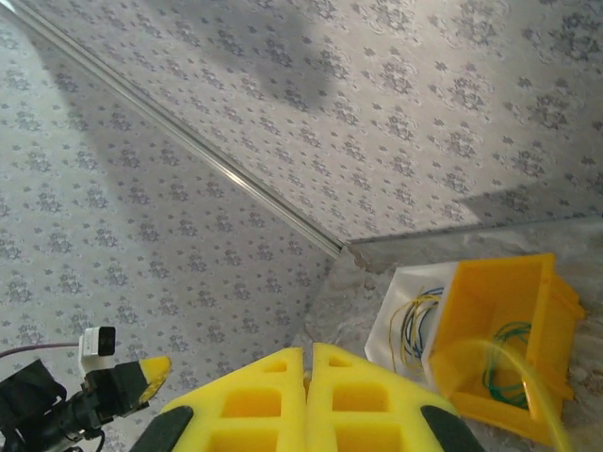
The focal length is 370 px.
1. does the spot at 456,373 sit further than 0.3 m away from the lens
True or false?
true
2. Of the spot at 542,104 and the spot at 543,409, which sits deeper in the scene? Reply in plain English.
That's the spot at 542,104.
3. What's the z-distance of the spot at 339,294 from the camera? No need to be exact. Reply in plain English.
Around 0.85 m.
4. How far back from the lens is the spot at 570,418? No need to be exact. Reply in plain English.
I'd estimate 0.36 m.
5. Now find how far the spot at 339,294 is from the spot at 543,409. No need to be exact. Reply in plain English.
~0.54 m
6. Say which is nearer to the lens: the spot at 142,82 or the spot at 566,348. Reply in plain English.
Pretty sure it's the spot at 566,348.
